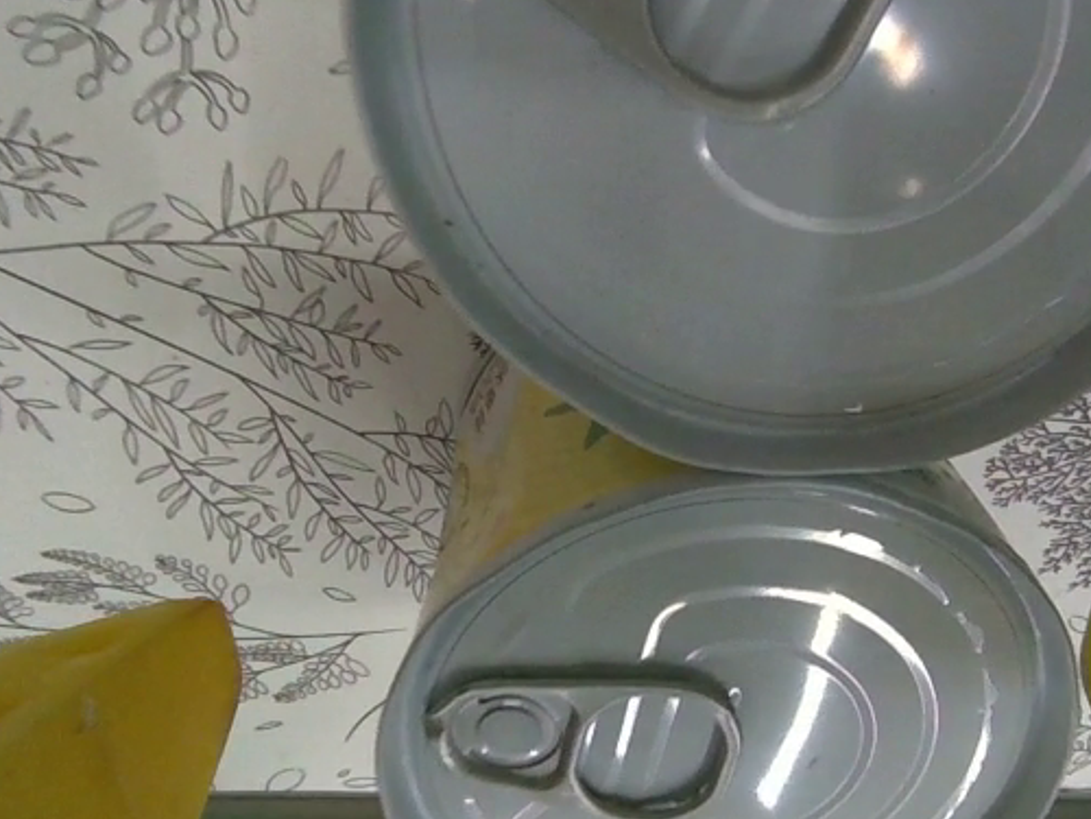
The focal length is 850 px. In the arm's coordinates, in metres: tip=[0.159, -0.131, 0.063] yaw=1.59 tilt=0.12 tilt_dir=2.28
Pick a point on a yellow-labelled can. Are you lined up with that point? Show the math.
Yellow-labelled can: at (734, 673)
Where the gripper would land: (658, 633)
Gap right in the picture ≈ 0.007 m
Gap up in the picture ≈ 0.004 m
Picture right, in the arm's axes = (cos(yaw), sin(yaw)) = (cos(1.59), sin(1.59)) = (-0.019, 1.000)
Picture up, in the arm's axes = (-sin(yaw), cos(yaw)) = (-1.000, -0.019)
Move = gap right * picture right + gap up * picture up = 0.007 * (-0.019, 1.000) + 0.004 * (-1.000, -0.019) = (-0.004, 0.007) m
Goal = tip + move = (0.159, -0.131) + (-0.004, 0.007) = (0.155, -0.124) m
Distance to move = sqrt((-0.004)^2 + 0.007^2) = 0.008 m
Lined up (within 0.02 m)? 0.008 < 0.02, so yes
